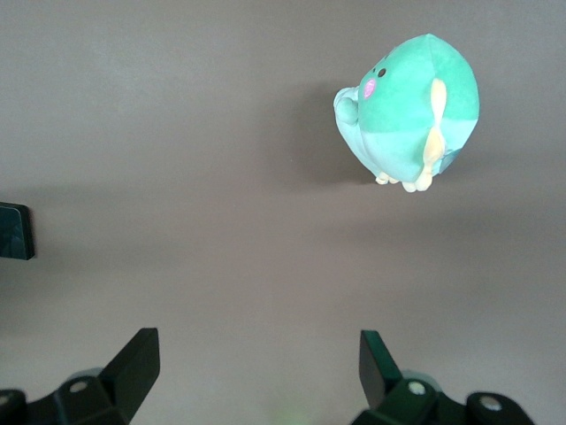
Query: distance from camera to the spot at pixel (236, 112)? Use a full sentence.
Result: Relative to the camera, the spot at pixel (236, 112) sits at a depth of 45.2cm.
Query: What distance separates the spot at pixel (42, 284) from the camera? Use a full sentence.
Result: The spot at pixel (42, 284) appears at a camera distance of 54.2cm.
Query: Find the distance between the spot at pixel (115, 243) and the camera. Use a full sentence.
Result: The distance from the camera to the spot at pixel (115, 243) is 51.6cm.
